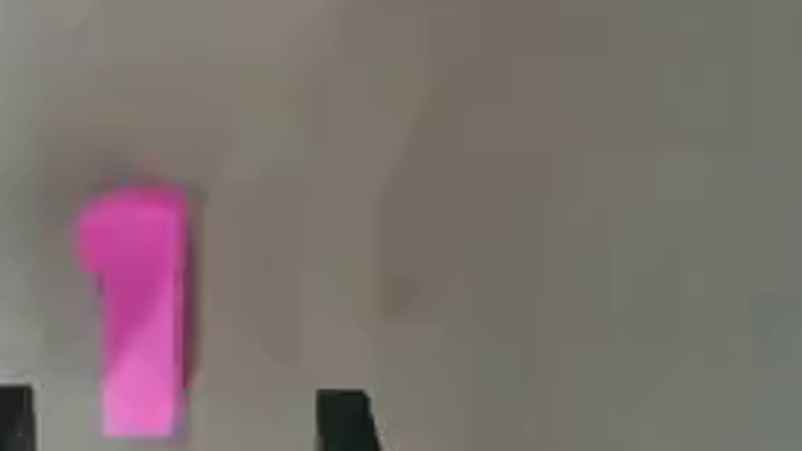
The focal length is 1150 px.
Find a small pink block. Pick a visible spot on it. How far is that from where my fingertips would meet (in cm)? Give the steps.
Where the fingertips would meet: at (177, 446), depth ≈ 15.6 cm
Small pink block: at (131, 234), depth ≈ 17.5 cm
Forward = object depth − fingertip depth = 17.5 − 15.6 = 1.9 cm
Right of the fingertips ≈ -0.8 cm
Down from the fingertips ≈ -2.6 cm
Total distance = √(forward² + right² + down²) = √(1.9² + (-0.8)² + (-2.6)²) = 3.3 cm
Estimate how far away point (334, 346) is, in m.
0.188
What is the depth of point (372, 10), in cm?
17.8
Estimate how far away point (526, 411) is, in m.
0.188
